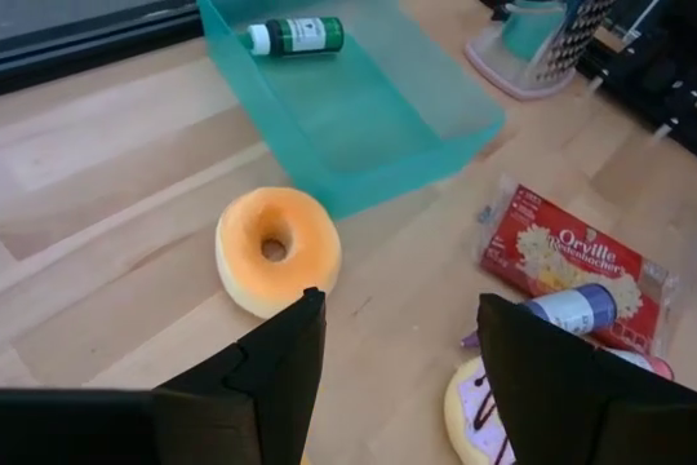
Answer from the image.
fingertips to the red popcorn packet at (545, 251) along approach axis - 246 millimeters
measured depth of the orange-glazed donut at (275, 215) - 294 millimeters
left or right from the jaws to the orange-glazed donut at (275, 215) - left
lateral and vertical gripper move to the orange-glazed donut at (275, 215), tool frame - 71 millimeters left and 31 millimeters down
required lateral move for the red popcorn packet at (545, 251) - right
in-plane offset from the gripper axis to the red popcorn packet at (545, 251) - 151 millimeters right and 82 millimeters down
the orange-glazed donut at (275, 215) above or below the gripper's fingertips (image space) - above
